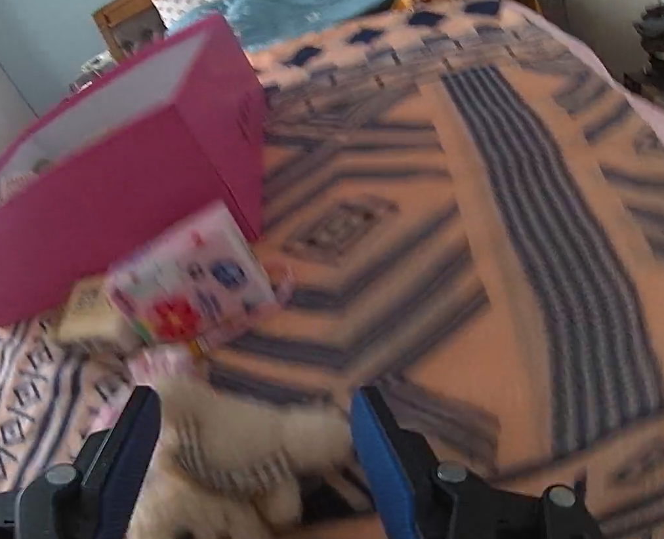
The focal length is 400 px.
depth from camera for point (452, 136)
Reply in plain English.
Along the camera's viewing axis, point (452, 136) is 26.1 centimeters out.
dist point (83, 392) to point (205, 347)? Reply in plain English.
A straight line from point (83, 392) to point (205, 347) would be 9.5 centimeters long.
What's the range from the camera to point (205, 347)? Reply in plain English.
Point (205, 347) sits 20.7 centimeters from the camera.
Tell me how far into the scene point (504, 99) sits, measured from the camera. Reply in plain English.
The estimated depth of point (504, 99) from the camera is 27.3 centimeters.
What's the length of the vector from point (452, 136) to point (504, 99)? Reply in plain English.
The real-world distance between point (452, 136) and point (504, 99) is approximately 6.6 centimeters.
